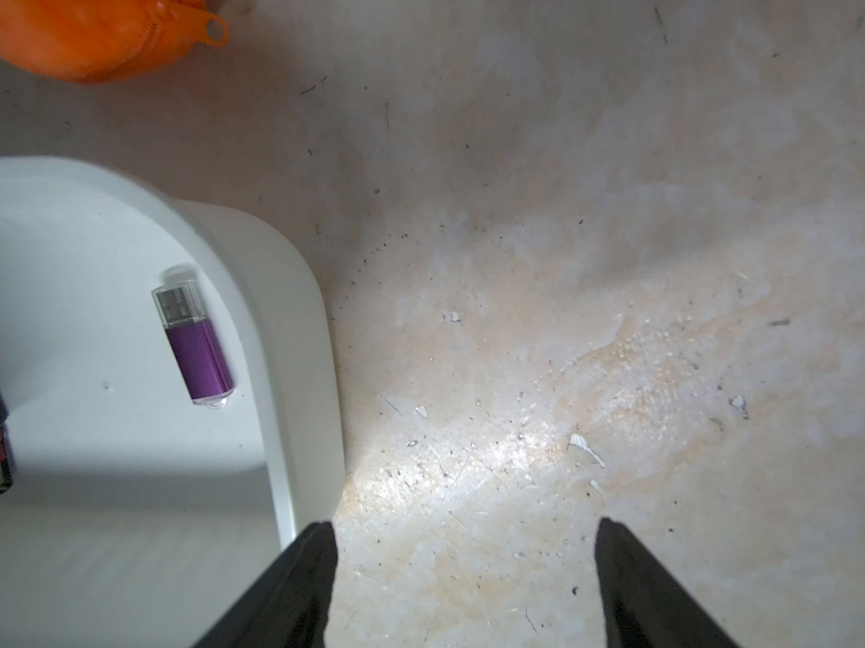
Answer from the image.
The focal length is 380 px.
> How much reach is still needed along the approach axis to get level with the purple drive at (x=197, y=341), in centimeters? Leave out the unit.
8
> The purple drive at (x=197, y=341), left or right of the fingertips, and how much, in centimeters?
11 left
